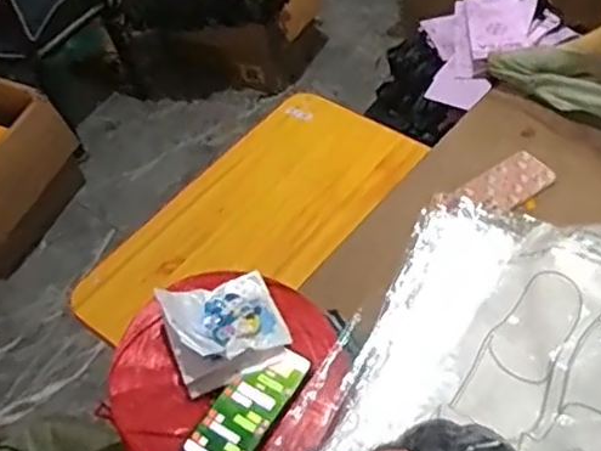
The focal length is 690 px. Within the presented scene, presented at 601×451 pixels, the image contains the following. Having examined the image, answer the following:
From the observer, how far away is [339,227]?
113.6cm

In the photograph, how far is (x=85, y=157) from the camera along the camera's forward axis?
2.16 meters

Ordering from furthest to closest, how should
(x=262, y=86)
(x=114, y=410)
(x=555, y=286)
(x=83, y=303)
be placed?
1. (x=262, y=86)
2. (x=83, y=303)
3. (x=114, y=410)
4. (x=555, y=286)

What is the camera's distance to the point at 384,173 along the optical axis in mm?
1205

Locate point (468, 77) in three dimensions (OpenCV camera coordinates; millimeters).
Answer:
(364, -321, 1479)

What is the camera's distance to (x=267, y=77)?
7.829 ft

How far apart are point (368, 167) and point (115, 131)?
1.31 meters

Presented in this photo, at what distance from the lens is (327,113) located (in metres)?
1.27

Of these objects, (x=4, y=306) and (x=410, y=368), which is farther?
(x=4, y=306)

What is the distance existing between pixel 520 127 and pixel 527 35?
429 mm

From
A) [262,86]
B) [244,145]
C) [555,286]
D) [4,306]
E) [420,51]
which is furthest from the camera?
[262,86]

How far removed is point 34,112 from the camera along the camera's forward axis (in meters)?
1.84

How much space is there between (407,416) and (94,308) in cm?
62.3

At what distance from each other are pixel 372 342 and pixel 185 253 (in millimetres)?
543

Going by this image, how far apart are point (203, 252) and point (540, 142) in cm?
60.6

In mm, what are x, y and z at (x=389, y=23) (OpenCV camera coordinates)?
(337, -762, 2587)

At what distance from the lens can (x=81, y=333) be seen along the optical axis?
1843 millimetres

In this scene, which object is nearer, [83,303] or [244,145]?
[83,303]

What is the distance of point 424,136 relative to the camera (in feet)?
5.20

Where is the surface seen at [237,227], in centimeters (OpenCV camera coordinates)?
(-10.3, 0.4, 115.4)

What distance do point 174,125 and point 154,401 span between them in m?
1.61

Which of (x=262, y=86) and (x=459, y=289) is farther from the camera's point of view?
(x=262, y=86)

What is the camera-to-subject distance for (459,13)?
1639mm
